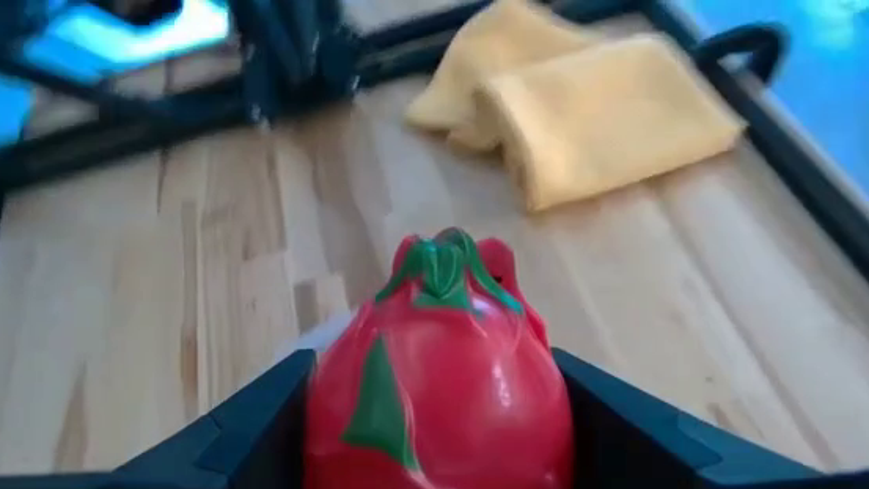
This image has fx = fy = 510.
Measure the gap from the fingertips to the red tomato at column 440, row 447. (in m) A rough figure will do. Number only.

0.04

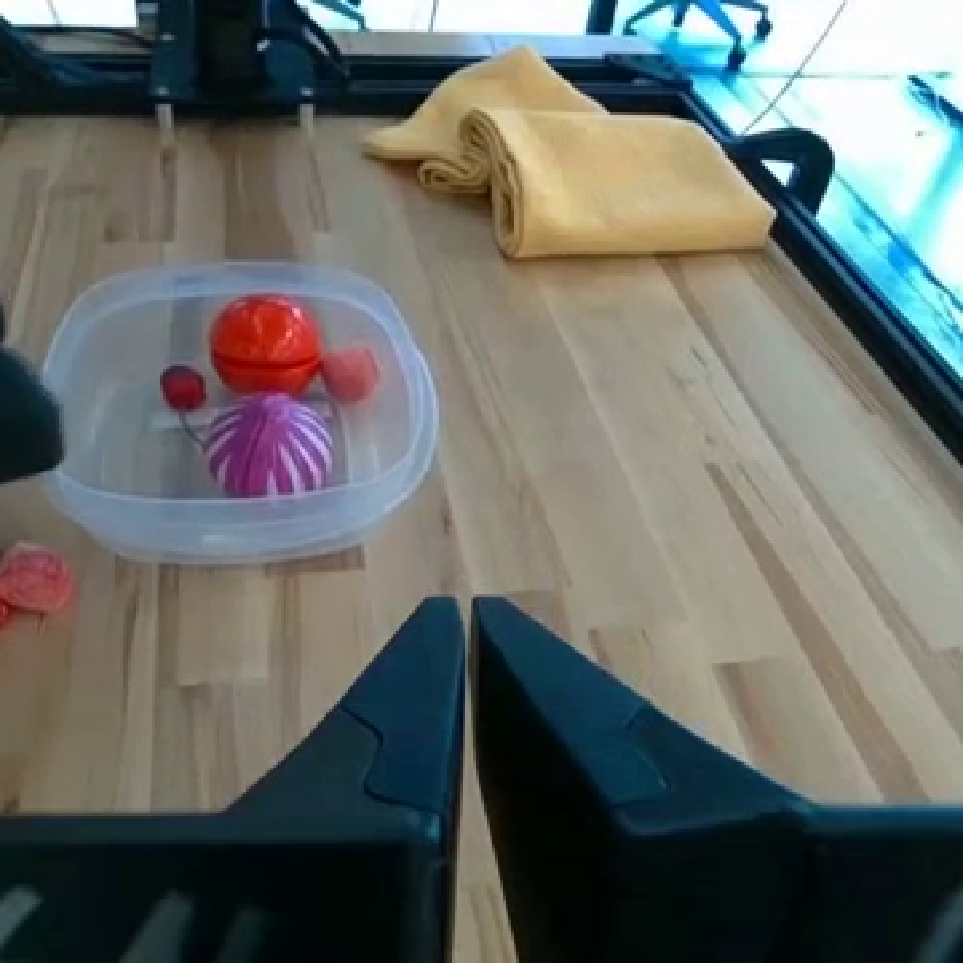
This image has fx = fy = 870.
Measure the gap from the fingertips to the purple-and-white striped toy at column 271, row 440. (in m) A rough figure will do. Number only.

0.29

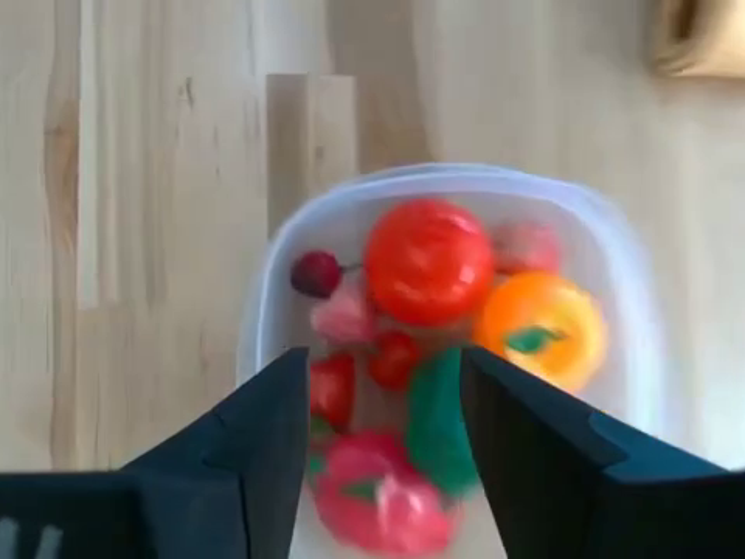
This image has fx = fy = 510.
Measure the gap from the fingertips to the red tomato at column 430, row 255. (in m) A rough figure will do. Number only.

0.09

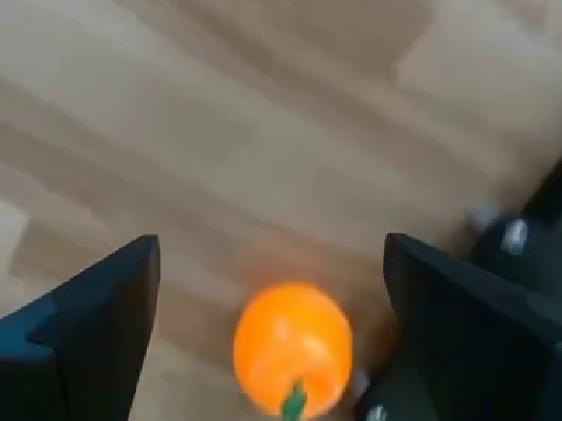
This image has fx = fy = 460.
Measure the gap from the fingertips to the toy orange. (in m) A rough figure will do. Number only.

0.08

